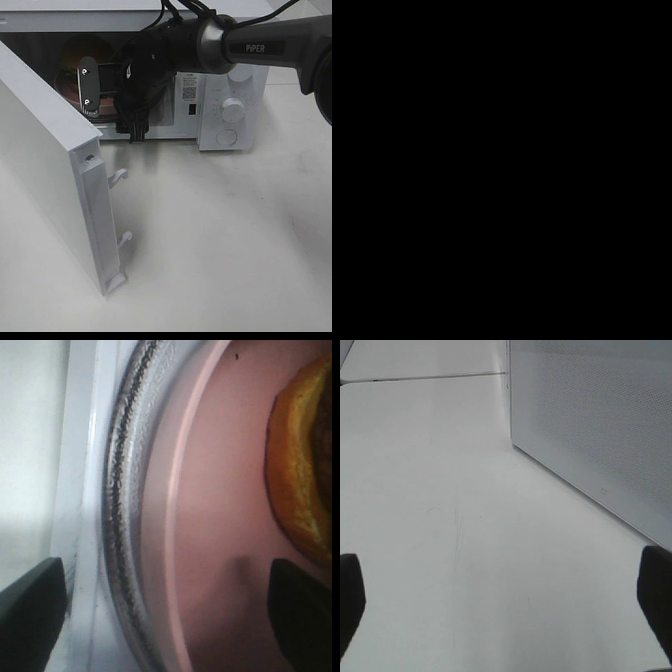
The surface at (0, 631) and the surface at (301, 627): which is further from the camera? Reply in plain English. -> The surface at (301, 627), it's more distant.
What's the length of the vector from the surface at (44, 572) to the surface at (0, 631)? Reply in plain English. -> It's about 2.7 centimeters.
Camera distance of the surface at (12, 610)? Reply in plain English. -> Looks like 8.3 centimeters.
